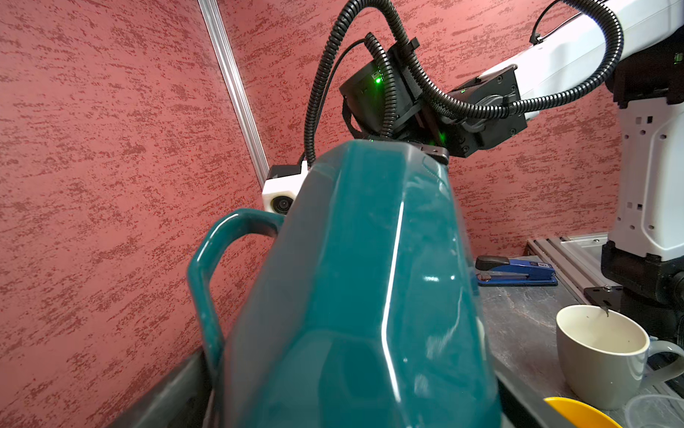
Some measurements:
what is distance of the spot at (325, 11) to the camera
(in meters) ~0.630 m
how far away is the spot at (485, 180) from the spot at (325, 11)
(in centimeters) ~58.2 cm
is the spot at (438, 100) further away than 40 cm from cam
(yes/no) no
